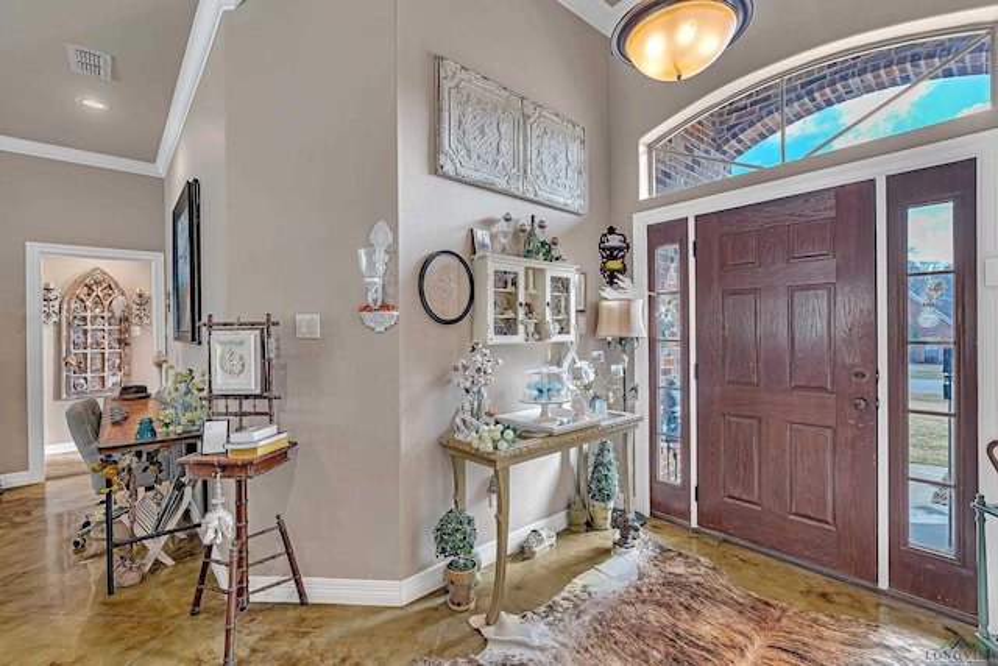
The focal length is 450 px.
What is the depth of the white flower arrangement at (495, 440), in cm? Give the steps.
Endpoints: (468, 438), (517, 438)
True size ≈ 23.6 cm
Size in pixels = 517 - 468 = 49 px
Depth = focal length * true size / size in pixels = 450 * 23.6 / 49 = 216.7 cm
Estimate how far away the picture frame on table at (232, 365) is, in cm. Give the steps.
Endpoints: (234, 328), (234, 395)
True size ≈ 30.4 cm
Size in pixels = 395 - 328 = 67 px
Depth = focal length * true size / size in pixels = 450 * 30.4 / 67 = 204.2 cm
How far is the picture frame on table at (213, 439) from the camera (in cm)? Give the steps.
Endpoints: (214, 419), (214, 454)
True size ≈ 15.2 cm
Size in pixels = 454 - 419 = 35 px
Depth = focal length * true size / size in pixels = 450 * 15.2 / 35 = 195.4 cm
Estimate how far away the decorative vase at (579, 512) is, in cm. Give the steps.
Endpoints: (577, 496), (577, 532)
True size ≈ 24.3 cm
Size in pixels = 532 - 496 = 36 px
Depth = focal length * true size / size in pixels = 450 * 24.3 / 36 = 303.8 cm
